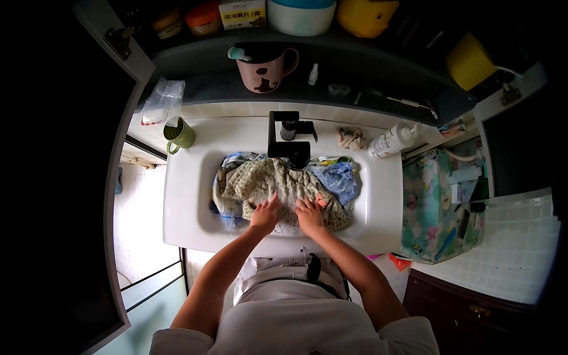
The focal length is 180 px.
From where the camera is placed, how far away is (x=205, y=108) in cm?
55.1

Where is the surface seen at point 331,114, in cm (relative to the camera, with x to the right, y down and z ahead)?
(13.8, -20.1, 56.2)

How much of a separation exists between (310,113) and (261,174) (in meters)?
0.26

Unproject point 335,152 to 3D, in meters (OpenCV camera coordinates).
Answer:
(0.160, -0.081, 0.609)

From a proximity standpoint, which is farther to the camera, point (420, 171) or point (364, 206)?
point (420, 171)

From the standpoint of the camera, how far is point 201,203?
57.2 centimetres

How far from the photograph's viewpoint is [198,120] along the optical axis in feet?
1.86

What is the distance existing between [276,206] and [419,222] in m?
0.73

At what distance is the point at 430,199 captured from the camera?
677 millimetres

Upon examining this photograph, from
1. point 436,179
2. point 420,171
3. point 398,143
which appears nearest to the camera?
point 398,143

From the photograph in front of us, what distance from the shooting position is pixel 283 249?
547mm

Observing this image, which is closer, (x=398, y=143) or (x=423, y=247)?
(x=398, y=143)

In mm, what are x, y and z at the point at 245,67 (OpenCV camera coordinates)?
(-77, -191, 273)

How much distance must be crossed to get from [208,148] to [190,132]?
93 millimetres

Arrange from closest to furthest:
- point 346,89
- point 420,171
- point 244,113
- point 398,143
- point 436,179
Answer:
point 346,89
point 398,143
point 244,113
point 436,179
point 420,171

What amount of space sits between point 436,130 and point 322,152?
430 millimetres

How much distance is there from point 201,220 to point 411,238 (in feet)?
3.27

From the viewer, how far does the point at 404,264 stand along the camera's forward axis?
128.9 centimetres

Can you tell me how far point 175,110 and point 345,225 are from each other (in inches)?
29.25

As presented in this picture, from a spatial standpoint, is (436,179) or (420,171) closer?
(436,179)

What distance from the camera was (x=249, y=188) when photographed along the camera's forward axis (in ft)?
2.00

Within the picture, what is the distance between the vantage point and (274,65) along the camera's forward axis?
0.914 ft

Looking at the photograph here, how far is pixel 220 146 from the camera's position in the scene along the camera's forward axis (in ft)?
1.98
